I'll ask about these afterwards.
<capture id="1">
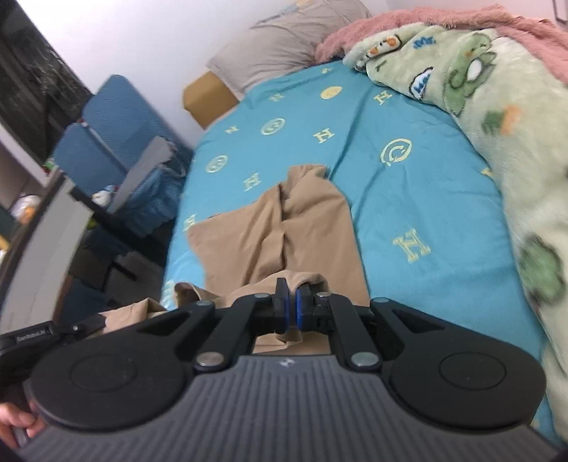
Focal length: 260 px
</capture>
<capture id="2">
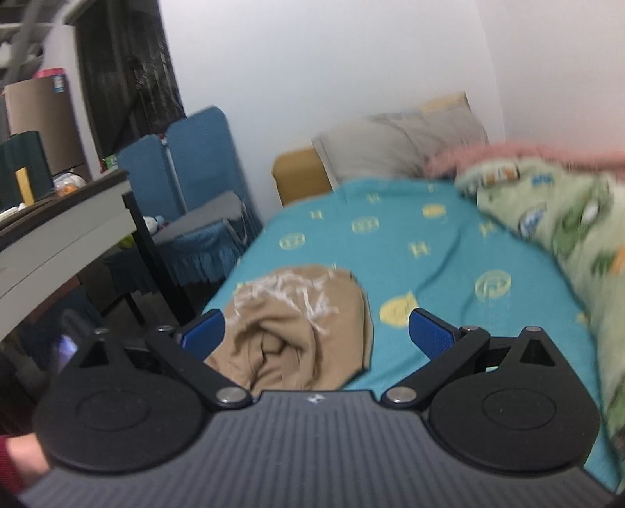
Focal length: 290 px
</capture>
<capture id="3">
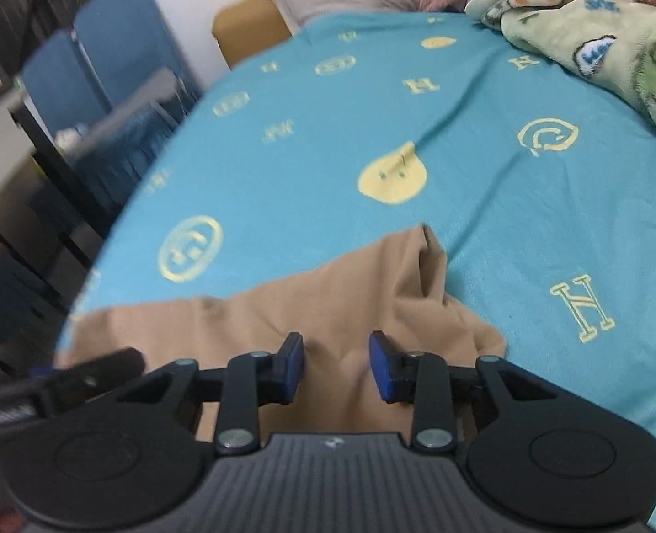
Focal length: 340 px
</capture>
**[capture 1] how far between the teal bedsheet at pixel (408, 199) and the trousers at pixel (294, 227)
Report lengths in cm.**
18.8 cm

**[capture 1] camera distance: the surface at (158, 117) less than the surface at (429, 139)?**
no

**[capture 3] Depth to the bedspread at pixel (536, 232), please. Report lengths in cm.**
21.6 cm

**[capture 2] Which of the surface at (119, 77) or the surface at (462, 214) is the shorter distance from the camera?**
the surface at (462, 214)

